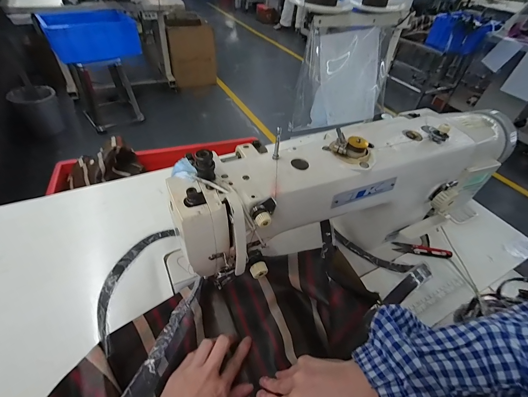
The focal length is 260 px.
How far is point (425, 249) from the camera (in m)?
0.49
